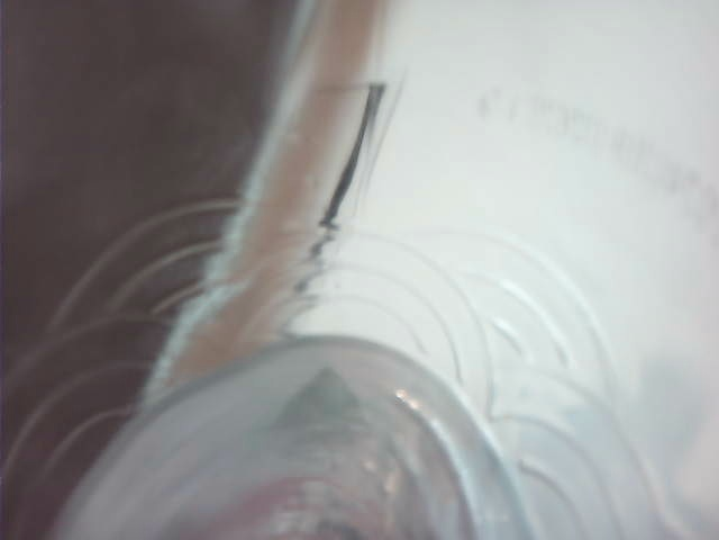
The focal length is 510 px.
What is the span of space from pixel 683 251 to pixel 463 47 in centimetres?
19.4

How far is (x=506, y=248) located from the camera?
0.852 feet

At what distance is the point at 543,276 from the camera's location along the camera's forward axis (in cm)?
24.0

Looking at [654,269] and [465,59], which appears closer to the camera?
[654,269]

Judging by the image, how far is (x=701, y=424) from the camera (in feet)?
0.593

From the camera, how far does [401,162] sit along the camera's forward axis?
33.8 centimetres

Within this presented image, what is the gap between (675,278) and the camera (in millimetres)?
200

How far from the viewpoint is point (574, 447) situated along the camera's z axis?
0.208 meters

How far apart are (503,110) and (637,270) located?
0.122 meters

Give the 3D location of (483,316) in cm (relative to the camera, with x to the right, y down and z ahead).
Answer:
(5.8, 2.3, 25.7)

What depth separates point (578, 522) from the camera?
19.8cm

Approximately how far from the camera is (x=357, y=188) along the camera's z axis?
36.2 centimetres

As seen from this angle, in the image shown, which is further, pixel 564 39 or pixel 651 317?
pixel 564 39

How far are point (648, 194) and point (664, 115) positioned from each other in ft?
0.117

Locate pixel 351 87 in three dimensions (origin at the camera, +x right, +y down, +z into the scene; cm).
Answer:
(-1.4, -14.7, 40.7)

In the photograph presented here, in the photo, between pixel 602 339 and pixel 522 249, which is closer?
pixel 602 339

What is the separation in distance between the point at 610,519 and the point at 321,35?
0.431 meters
